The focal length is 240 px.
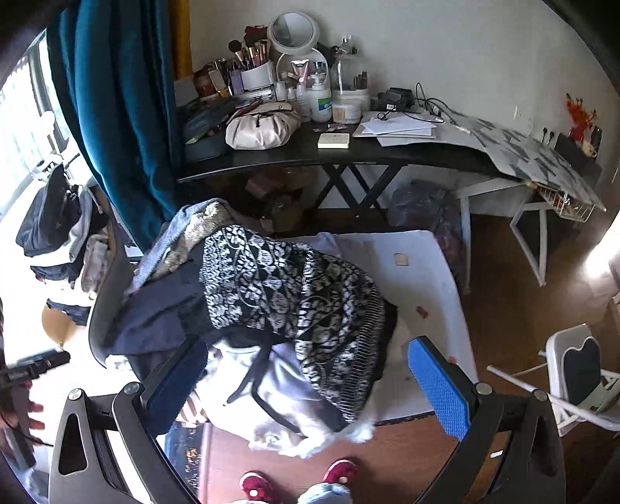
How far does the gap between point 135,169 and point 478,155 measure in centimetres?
96.3

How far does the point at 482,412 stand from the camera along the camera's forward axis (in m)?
0.048

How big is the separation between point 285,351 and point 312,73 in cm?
84.0

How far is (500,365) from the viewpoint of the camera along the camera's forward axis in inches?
30.30

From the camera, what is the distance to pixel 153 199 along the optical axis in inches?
22.49

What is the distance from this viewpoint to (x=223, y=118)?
0.575m

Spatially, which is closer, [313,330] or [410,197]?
[313,330]

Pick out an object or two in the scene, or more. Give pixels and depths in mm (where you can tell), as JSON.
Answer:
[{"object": "black desk", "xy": [348, 155], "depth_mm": 552}, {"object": "teal curtain", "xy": [120, 97]}, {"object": "chair", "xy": [109, 295], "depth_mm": 497}, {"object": "black-and-white patterned garment", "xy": [295, 295], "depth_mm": 350}]

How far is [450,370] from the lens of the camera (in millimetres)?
73

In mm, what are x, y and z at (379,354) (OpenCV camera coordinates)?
(115, 141, 347)

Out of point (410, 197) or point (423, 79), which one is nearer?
point (423, 79)

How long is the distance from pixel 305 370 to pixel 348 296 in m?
0.134

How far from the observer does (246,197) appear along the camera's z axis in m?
0.924

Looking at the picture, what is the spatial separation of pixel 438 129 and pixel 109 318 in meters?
1.108

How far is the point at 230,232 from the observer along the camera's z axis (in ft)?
1.347

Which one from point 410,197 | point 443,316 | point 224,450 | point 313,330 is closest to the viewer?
point 313,330

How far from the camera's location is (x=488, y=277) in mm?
1039

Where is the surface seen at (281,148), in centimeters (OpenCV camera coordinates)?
(-7.2, -32.8, 61.1)
